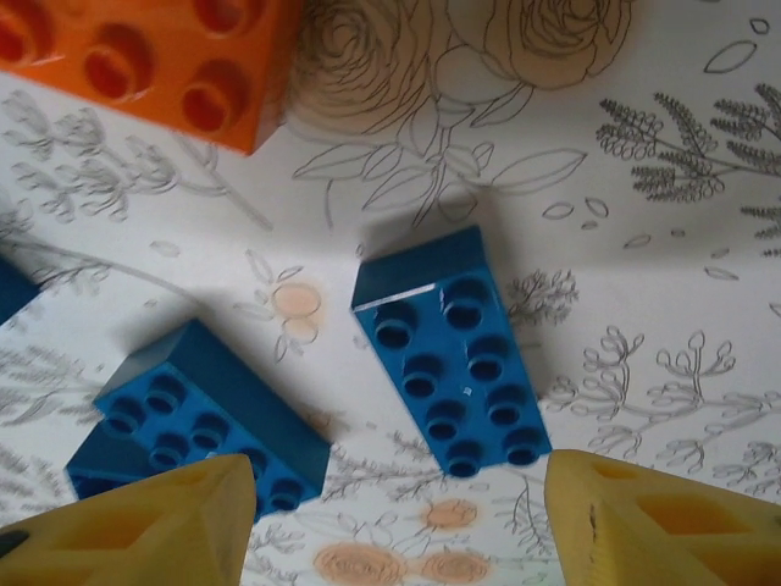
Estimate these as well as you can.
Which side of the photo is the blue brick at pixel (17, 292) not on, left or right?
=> right
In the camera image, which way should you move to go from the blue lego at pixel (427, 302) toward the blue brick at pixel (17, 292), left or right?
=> left
